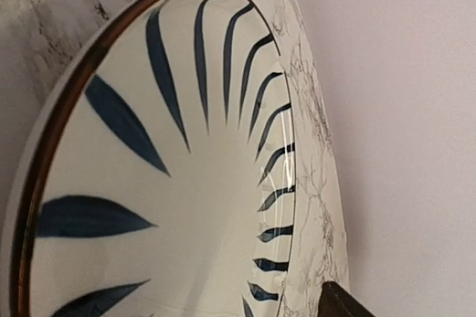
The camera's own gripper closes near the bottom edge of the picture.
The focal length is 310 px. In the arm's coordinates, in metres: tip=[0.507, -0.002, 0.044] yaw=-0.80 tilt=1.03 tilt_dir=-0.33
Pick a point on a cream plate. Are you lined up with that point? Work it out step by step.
Cream plate: at (149, 226)
Spot straight below the gripper: (143, 274)
Gap right in the picture ~ 0.005 m
Gap up in the picture ~ 0.019 m
Picture right, in the arm's axes = (cos(yaw), sin(yaw)) = (cos(-0.80), sin(-0.80)) = (0.697, -0.717)
Picture up, in the arm's axes = (-sin(yaw), cos(yaw)) = (0.717, 0.697)
Move = gap right * picture right + gap up * picture up = 0.005 * (0.697, -0.717) + 0.019 * (0.717, 0.697) = (0.017, 0.010) m
Goal = tip + move = (0.507, -0.002) + (0.017, 0.010) = (0.524, 0.008) m
Length of the move = sqrt(0.017**2 + 0.010**2) = 0.01972 m
Lined up (within 0.02 m)? 0.01972 < 0.02, so yes
